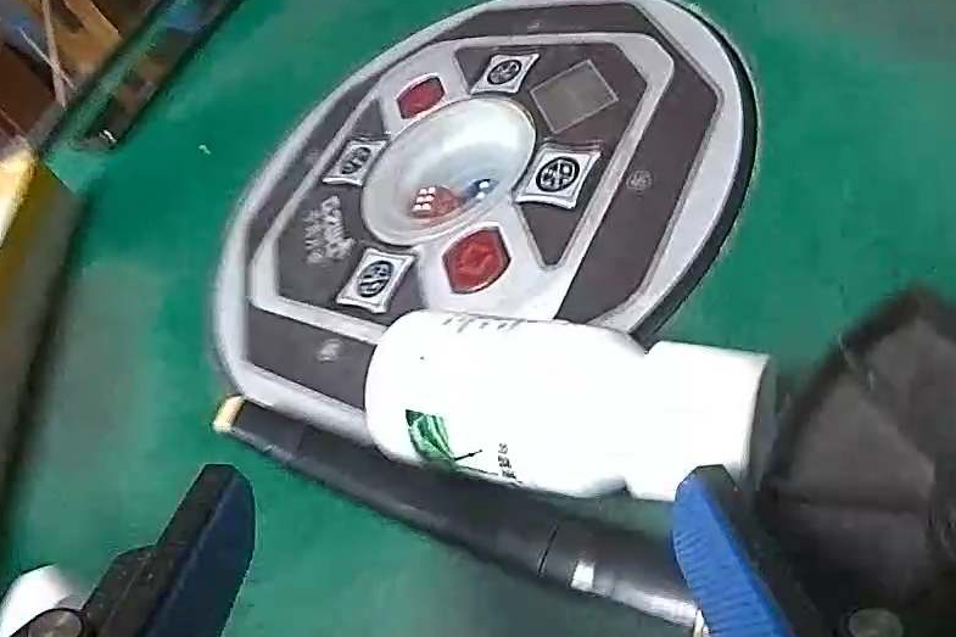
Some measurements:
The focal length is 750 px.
How wide does the white bottle measure?
Options: 33 mm | 22 mm | 47 mm
Answer:
33 mm
